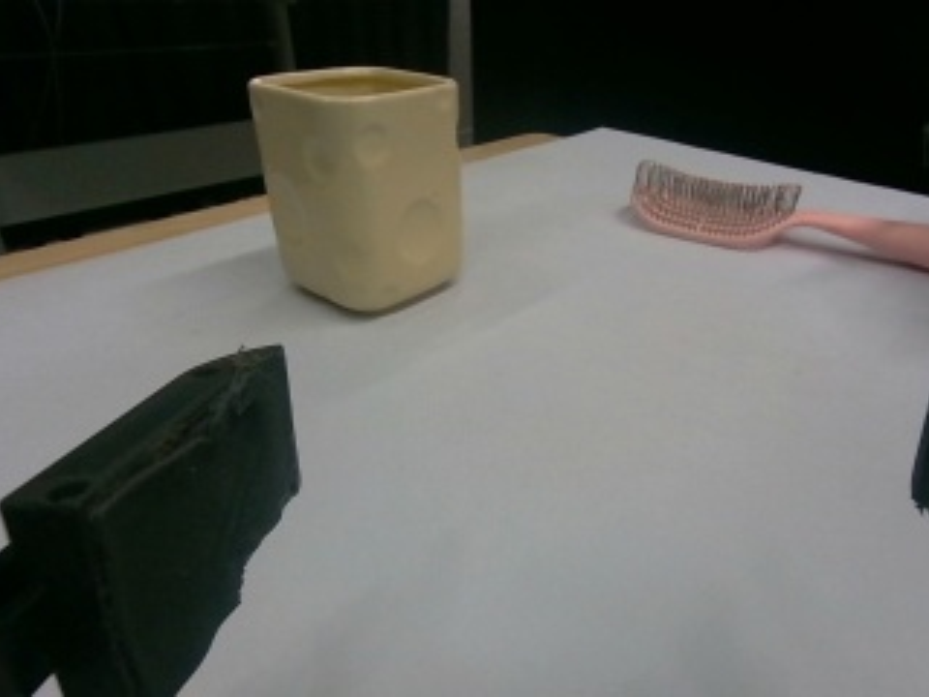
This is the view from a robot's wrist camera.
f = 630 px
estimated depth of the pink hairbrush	45.4 cm
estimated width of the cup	9.7 cm
